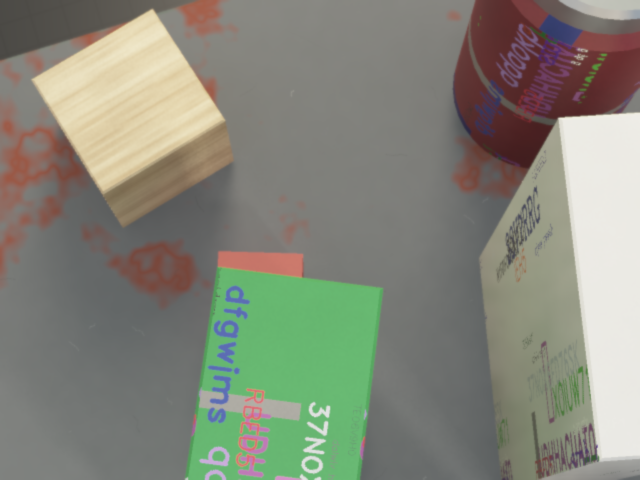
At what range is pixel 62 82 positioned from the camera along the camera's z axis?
0.468 meters

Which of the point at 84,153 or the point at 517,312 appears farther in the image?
the point at 84,153

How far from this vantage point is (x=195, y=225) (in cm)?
50.9

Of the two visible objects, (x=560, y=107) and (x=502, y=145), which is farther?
(x=502, y=145)

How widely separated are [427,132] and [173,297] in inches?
4.73

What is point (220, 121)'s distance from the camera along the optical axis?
465mm

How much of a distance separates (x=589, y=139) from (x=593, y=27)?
5.4 cm

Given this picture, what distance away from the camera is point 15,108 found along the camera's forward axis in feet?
1.705

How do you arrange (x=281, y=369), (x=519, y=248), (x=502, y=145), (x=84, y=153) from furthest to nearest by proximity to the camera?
(x=502, y=145)
(x=84, y=153)
(x=519, y=248)
(x=281, y=369)

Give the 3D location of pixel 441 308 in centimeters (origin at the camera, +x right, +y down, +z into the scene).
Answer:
(4.7, 2.7, 50.1)

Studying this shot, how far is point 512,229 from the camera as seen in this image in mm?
423

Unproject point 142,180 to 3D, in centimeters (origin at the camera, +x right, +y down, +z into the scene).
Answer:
(-6.5, -2.2, 47.1)

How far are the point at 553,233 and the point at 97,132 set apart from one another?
183mm

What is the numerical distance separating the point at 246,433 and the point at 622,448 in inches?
3.65

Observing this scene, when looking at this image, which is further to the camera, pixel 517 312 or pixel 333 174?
pixel 333 174

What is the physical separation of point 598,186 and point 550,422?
0.081 metres

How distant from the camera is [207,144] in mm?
477

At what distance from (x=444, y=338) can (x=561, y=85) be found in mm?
123

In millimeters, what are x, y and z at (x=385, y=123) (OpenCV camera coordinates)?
(26, -47, 519)

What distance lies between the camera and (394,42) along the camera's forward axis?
527 mm

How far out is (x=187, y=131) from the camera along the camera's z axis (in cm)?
46.4

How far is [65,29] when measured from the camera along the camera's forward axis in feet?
4.244

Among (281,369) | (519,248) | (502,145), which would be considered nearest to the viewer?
(281,369)
